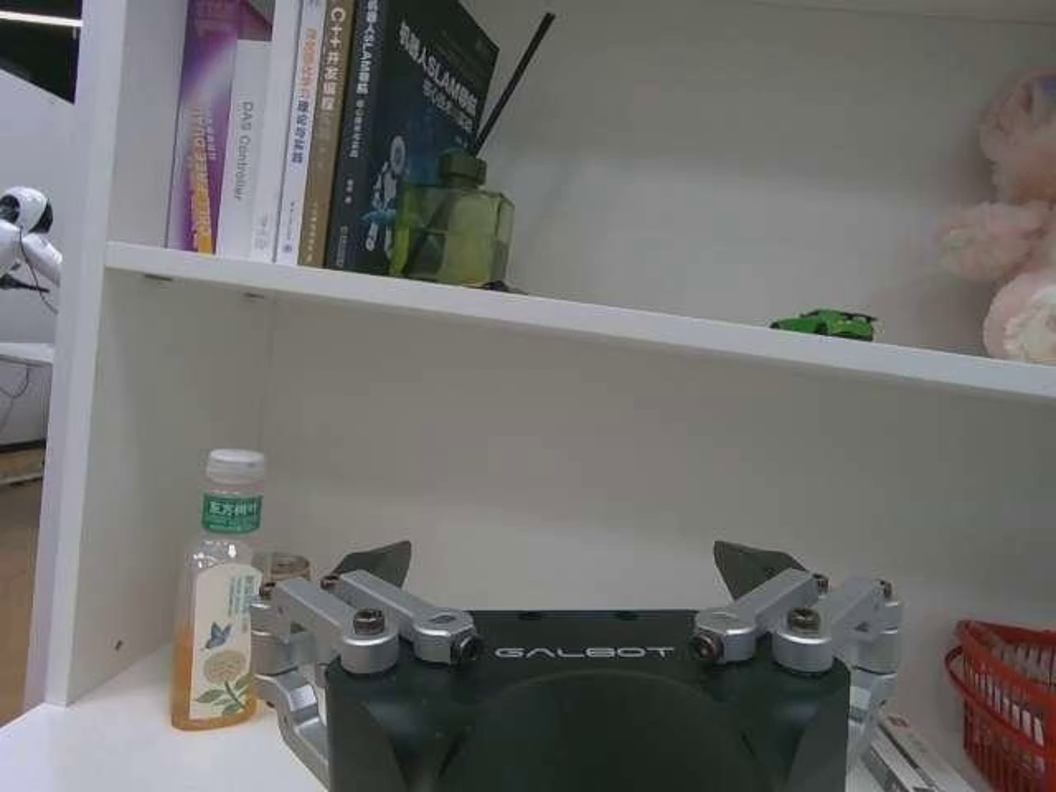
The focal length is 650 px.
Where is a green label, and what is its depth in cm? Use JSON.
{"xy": [225, 515], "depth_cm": 47.0}
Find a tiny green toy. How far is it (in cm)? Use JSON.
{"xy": [842, 320], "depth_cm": 43.9}
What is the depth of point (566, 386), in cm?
65.3
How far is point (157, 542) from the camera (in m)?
0.551
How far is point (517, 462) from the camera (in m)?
0.664
